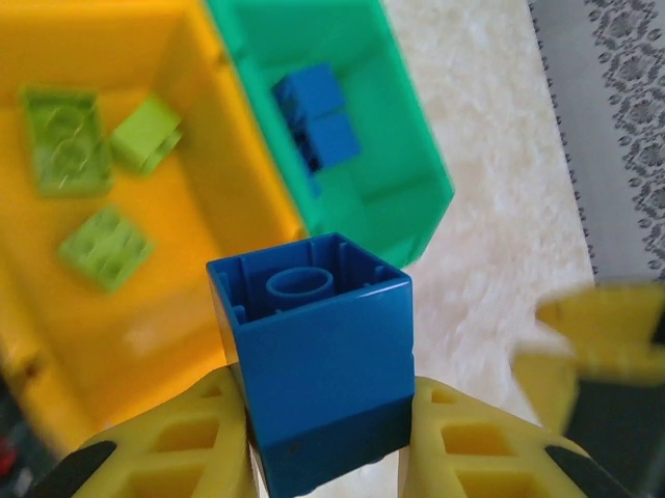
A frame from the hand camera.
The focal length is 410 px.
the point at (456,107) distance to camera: 41.8 centimetres
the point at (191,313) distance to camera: 23.4 centimetres
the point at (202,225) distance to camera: 24.5 centimetres
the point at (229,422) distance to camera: 7.0 centimetres
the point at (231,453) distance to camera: 6.1 centimetres
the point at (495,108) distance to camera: 46.2 centimetres
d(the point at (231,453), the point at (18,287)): 18.2 centimetres
